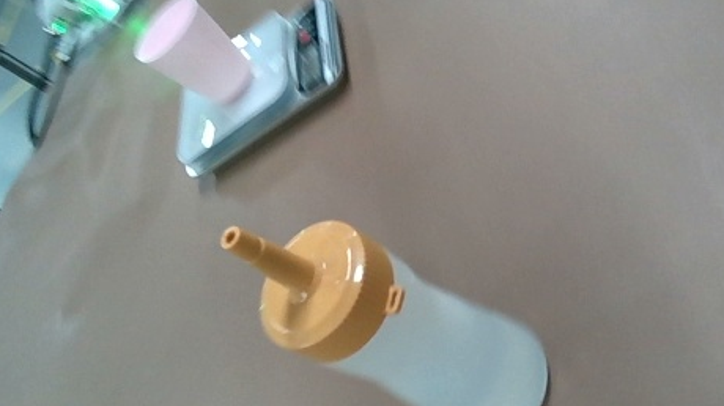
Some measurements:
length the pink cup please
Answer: 10.5 centimetres.
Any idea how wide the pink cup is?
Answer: 6.5 centimetres.
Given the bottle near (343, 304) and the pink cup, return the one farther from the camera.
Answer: The pink cup.
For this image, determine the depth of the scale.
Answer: 61.2 centimetres.
